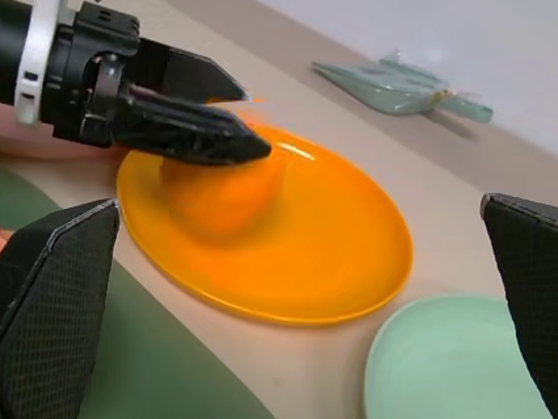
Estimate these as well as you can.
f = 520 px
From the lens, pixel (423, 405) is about 258 millimeters away.
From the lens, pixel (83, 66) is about 224 millimeters away.
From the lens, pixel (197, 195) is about 288 millimeters away.
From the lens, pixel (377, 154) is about 483 millimeters away.
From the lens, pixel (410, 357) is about 277 millimeters away.
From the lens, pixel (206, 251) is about 299 millimeters away.
